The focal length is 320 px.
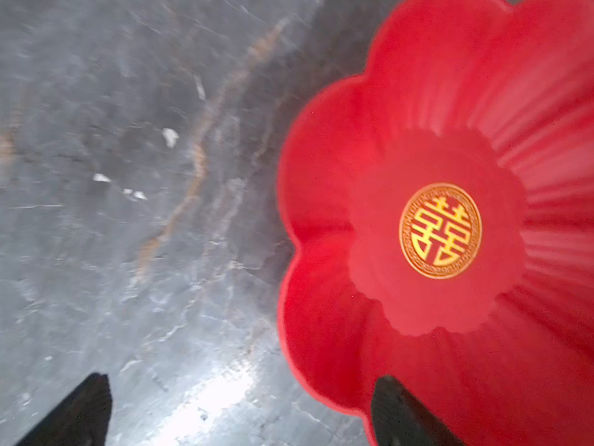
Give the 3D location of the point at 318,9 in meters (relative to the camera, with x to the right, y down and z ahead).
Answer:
(0.013, -0.129, 0.205)

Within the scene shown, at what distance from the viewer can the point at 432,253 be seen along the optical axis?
24.1cm

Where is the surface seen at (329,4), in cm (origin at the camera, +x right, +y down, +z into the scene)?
(2.0, -13.3, 20.7)

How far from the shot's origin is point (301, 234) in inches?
6.52

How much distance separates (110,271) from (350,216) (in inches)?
6.15

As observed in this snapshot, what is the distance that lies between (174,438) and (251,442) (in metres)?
0.050

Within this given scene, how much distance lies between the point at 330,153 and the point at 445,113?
96 mm

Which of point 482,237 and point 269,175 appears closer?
point 269,175

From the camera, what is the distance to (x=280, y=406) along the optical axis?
218 mm

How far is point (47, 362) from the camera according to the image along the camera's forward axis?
0.569 ft

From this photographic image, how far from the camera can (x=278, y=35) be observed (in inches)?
7.82

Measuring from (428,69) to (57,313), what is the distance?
258mm

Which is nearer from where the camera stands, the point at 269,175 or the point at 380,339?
the point at 269,175

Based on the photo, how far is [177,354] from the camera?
0.195m

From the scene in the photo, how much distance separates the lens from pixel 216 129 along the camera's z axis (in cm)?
19.2

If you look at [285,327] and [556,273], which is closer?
[285,327]

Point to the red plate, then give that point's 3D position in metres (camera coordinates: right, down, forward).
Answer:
(547, 119), at (0.154, -0.062, 0.229)

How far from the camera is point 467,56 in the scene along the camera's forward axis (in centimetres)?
20.1
